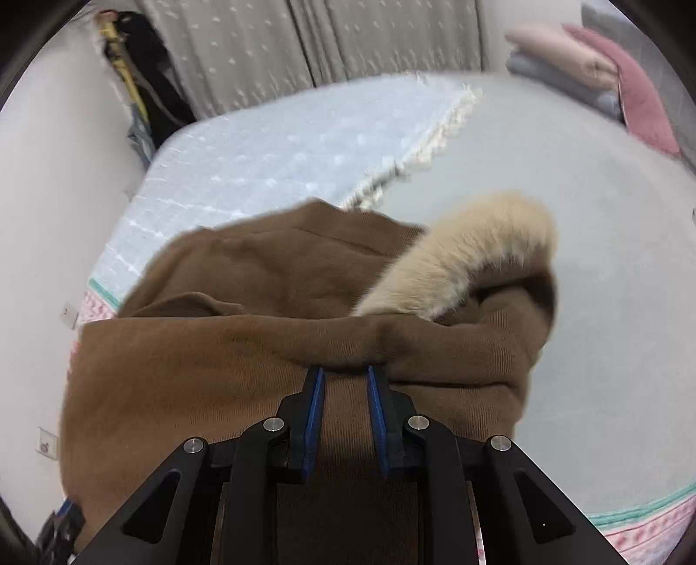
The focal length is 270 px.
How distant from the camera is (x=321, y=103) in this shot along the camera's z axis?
0.522m

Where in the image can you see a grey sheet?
[587,217]

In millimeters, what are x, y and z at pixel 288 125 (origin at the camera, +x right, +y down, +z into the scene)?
(-124, -371, 456)

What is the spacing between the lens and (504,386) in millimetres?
97

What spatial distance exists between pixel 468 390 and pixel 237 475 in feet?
0.294

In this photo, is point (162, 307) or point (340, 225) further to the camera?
point (340, 225)

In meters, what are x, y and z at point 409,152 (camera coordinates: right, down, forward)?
(0.081, -0.202, 0.309)

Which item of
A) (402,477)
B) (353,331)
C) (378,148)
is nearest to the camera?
(402,477)

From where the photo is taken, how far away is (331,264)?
17.5cm

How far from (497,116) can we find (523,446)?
0.545 m

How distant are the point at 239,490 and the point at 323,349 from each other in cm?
7.1

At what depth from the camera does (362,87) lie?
572 mm

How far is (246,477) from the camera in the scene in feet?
0.165

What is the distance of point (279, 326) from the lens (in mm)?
119

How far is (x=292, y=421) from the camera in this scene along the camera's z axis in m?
0.077

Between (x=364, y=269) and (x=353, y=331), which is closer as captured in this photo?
(x=353, y=331)

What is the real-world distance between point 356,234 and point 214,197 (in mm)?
273

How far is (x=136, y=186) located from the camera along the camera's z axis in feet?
3.809
